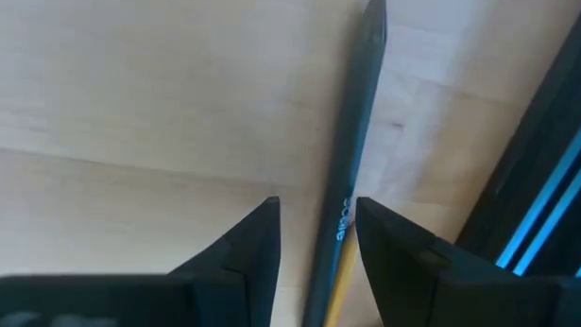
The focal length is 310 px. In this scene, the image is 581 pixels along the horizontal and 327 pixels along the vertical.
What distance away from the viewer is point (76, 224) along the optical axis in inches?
3.82

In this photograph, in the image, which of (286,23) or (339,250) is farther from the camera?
(339,250)

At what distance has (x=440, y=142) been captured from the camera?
0.12m

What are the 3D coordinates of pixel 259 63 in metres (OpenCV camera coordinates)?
(-0.009, -0.030, 0.092)

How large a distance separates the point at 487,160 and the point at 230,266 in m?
0.12

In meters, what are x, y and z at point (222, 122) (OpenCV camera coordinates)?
(-0.021, -0.013, 0.096)

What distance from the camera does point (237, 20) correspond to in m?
0.09

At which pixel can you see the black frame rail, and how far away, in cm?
[542,164], 11.9 cm

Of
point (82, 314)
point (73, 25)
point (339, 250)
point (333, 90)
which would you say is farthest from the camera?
point (339, 250)

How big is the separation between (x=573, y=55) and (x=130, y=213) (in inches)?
6.51

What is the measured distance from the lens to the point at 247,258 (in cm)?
6.7

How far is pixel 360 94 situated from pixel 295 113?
0.02 m

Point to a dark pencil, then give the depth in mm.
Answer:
(350, 164), 111 mm

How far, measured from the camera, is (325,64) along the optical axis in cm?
9.7

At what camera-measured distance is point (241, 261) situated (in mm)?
66

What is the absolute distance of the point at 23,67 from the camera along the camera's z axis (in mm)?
77

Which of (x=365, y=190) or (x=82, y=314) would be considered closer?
(x=82, y=314)

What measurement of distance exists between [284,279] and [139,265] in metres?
0.06

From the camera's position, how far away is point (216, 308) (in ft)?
0.17
